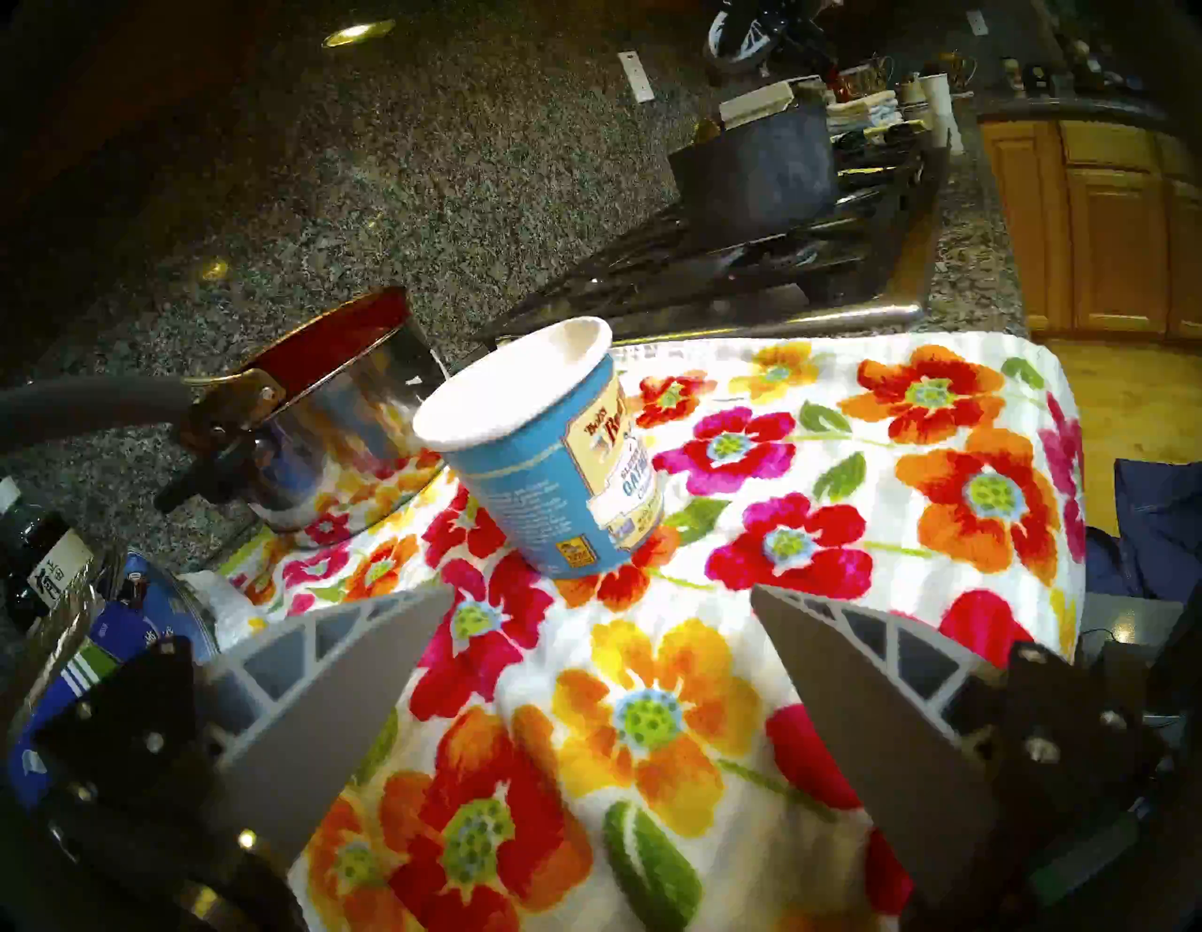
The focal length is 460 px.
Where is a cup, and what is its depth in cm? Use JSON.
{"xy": [532, 428], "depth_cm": 14.6}
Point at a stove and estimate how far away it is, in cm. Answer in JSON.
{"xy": [849, 270], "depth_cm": 27.5}
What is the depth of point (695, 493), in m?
0.203
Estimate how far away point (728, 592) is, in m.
0.154
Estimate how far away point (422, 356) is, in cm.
33.3
